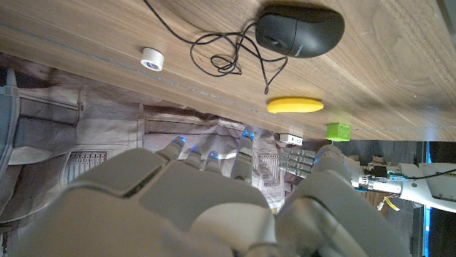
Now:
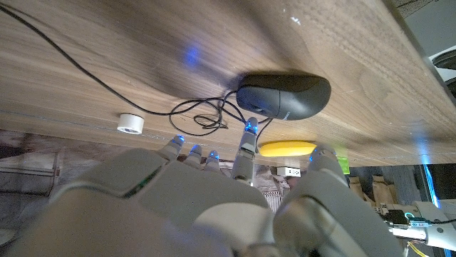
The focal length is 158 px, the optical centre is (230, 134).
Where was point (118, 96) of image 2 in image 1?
[153, 12]
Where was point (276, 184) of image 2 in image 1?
[277, 149]
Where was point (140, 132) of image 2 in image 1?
[160, 69]
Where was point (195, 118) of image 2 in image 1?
[212, 59]
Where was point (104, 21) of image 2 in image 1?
out of view
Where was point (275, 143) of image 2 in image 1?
[283, 98]
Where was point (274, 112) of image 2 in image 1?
[288, 45]
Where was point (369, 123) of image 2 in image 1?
[376, 78]
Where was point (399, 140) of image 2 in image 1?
[403, 105]
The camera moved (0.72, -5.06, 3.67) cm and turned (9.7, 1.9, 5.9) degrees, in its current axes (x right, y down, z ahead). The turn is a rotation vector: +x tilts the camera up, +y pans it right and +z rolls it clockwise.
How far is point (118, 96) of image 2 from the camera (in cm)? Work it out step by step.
Match in image 1: (153, 12)
Lens distortion: small, but non-square pixels can throw off triangulation
Depth ≈ 15.7 cm
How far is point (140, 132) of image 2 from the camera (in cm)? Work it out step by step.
Match in image 1: (160, 69)
Lens distortion: small, but non-square pixels can throw off triangulation
Depth ≈ 30.6 cm
